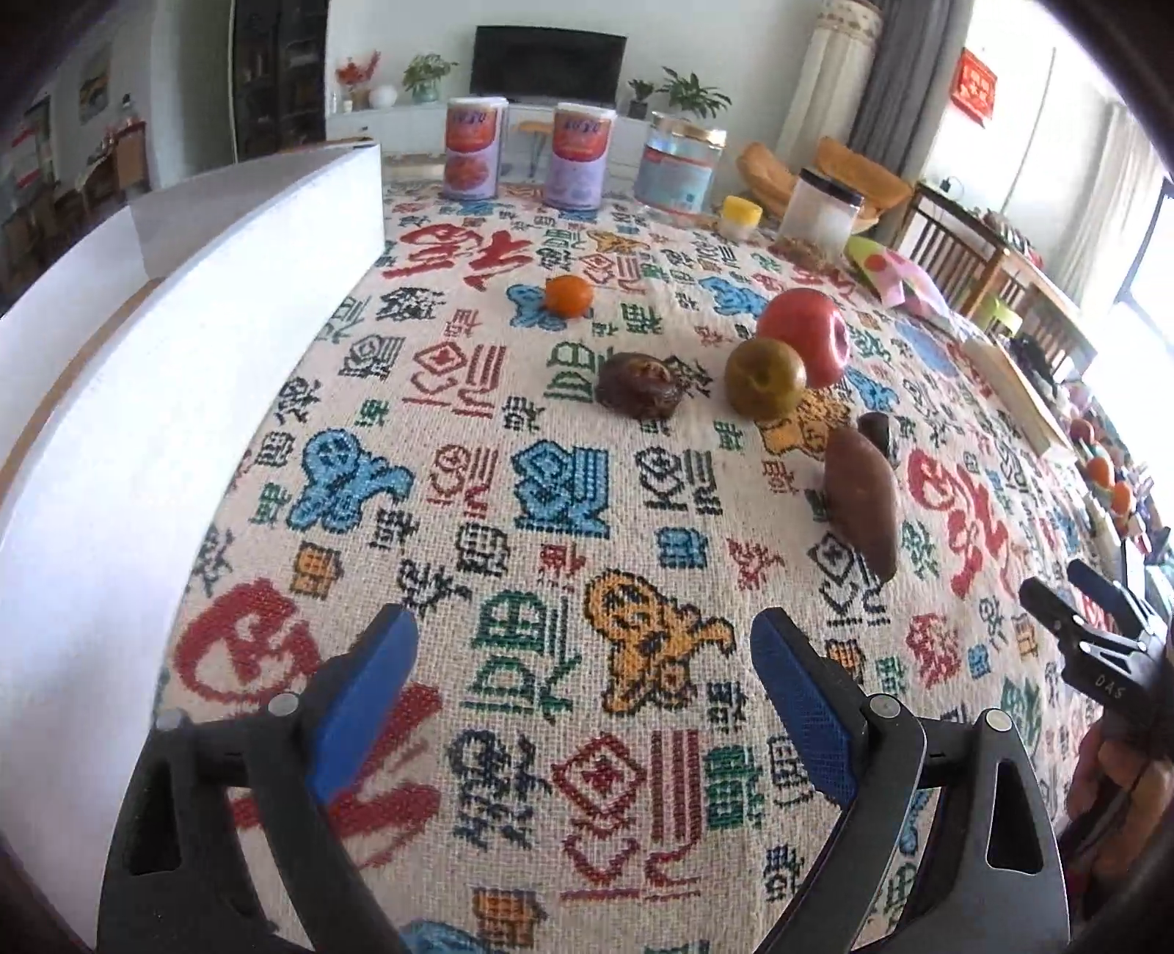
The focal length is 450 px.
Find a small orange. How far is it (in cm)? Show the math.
Position in the image: (569, 293)
Edges: (544, 296), (593, 296)
Span in pixels = 593 - 544 = 49 px
Actual span ~ 3.1 cm
Distance from the camera = focal length * actual span / span in pixels = 450 * 3.1 / 49 = 28.5 cm
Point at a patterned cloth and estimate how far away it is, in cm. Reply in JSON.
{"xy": [585, 773], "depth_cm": 13.0}
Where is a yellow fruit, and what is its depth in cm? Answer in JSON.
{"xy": [764, 369], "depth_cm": 22.4}
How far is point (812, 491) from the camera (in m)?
0.223
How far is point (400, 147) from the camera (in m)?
2.016
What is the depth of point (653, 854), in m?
0.113
